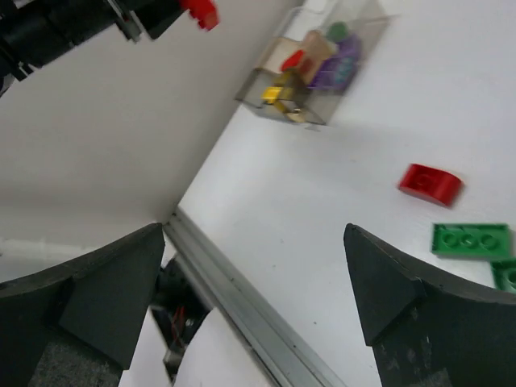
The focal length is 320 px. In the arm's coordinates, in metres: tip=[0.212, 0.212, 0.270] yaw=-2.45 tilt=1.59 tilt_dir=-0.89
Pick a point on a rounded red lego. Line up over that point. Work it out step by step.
Rounded red lego: pixel (431, 182)
Going straight down, the gripper lands at: (441, 345)
Offset right in the picture: about 0.053 m (measured parallel to the ground, though from here the point appears left of the landing spot)
Offset up in the picture: about 0.148 m
Picture right, in the arm's axes = (cos(yaw), sin(yaw)) = (cos(-2.45), sin(-2.45)) = (-0.770, -0.638)
Picture up, in the arm's axes = (-sin(yaw), cos(yaw)) = (0.638, -0.770)
Move = offset right * picture right + offset up * picture up = 0.053 * (-0.770, -0.638) + 0.148 * (0.638, -0.770) = (0.054, -0.148) m
New position = tip + move = (0.212, 0.212) + (0.054, -0.148) = (0.266, 0.064) m
Length of the move = sqrt(0.054^2 + (-0.148)^2) = 0.158 m
Already lined up (within 0.02 m)? 0.158 >= 0.02, so no
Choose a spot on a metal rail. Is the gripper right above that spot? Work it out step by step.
Metal rail: pixel (243, 299)
Going straight down, the gripper lands at: (441, 345)
Offset right in the picture: about -0.263 m
Offset up in the picture: about 0.115 m
Picture right, in the arm's axes = (cos(yaw), sin(yaw)) = (cos(-2.45), sin(-2.45)) = (-0.770, -0.638)
Picture up, in the arm's axes = (-sin(yaw), cos(yaw)) = (0.638, -0.770)
Move = offset right * picture right + offset up * picture up = -0.263 * (-0.770, -0.638) + 0.115 * (0.638, -0.770) = (0.276, 0.079) m
New position = tip + move = (0.212, 0.212) + (0.276, 0.079) = (0.488, 0.291) m
Length of the move = sqrt(0.276^2 + 0.079^2) = 0.287 m
Lined up (within 0.02 m)? 0.287 >= 0.02, so no
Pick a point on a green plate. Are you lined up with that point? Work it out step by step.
Green plate: pixel (472, 240)
Going straight down, the gripper lands at: (441, 345)
Offset right in the picture: about 0.061 m
Offset up in the picture: about 0.079 m
Picture right, in the arm's axes = (cos(yaw), sin(yaw)) = (cos(-2.45), sin(-2.45)) = (-0.770, -0.638)
Picture up, in the arm's axes = (-sin(yaw), cos(yaw)) = (0.638, -0.770)
Move = offset right * picture right + offset up * picture up = 0.061 * (-0.770, -0.638) + 0.079 * (0.638, -0.770) = (0.003, -0.100) m
New position = tip + move = (0.212, 0.212) + (0.003, -0.100) = (0.215, 0.112) m
Length of the move = sqrt(0.003^2 + (-0.100)^2) = 0.100 m
Lined up (within 0.02 m)? 0.100 >= 0.02, so no
